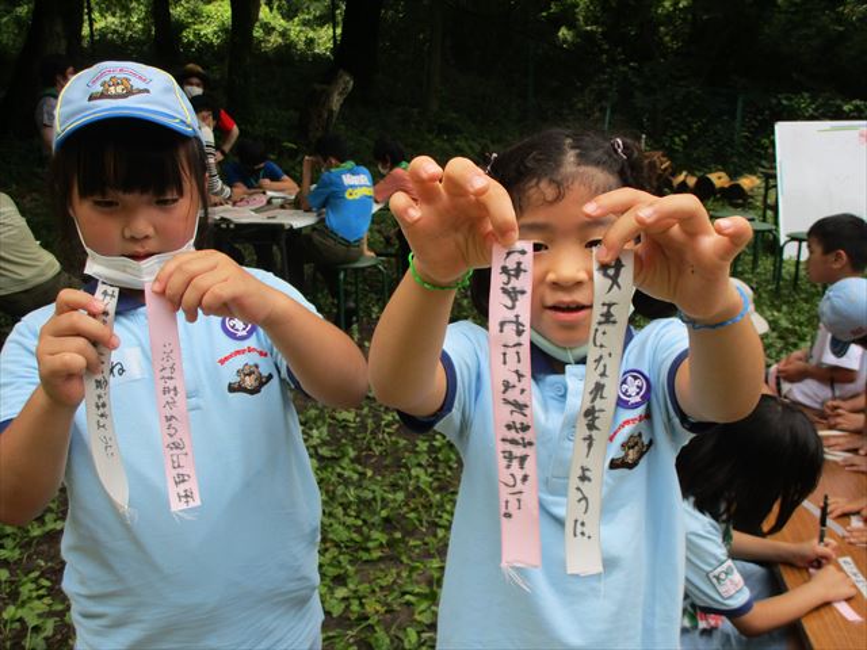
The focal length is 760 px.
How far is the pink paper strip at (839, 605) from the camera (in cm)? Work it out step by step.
Edge pixels: (810, 568), (856, 622)
Actual span ≈ 20.4 cm
Span in pixels = √((856 - 810)² + (622 - 568)²) = 71 px
Distance = focal length · actual span / span in pixels = 760 · 20.4 / 71 = 218.4 cm
